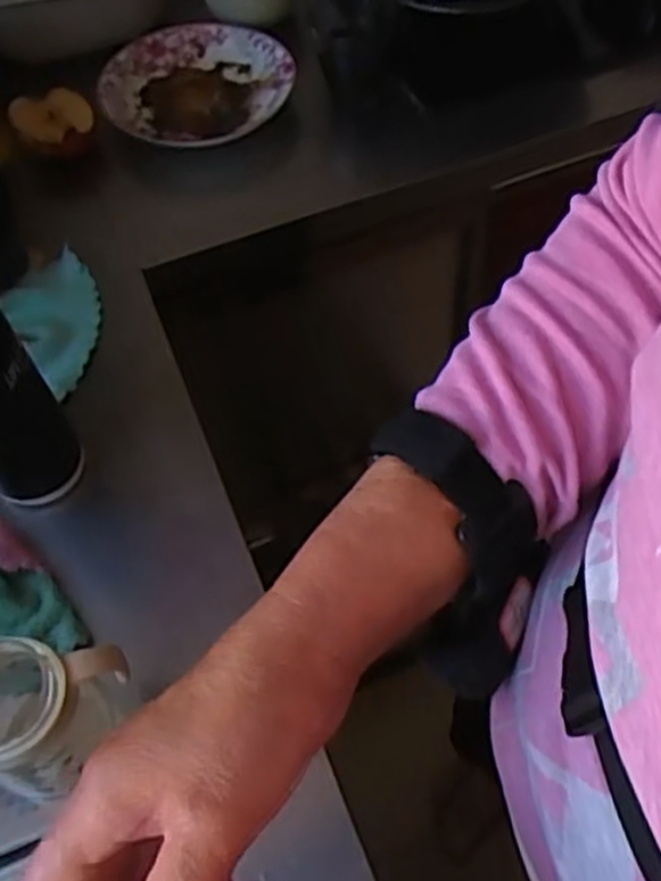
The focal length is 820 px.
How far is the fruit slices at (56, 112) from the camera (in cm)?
79.8
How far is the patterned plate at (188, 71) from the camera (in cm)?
84.9
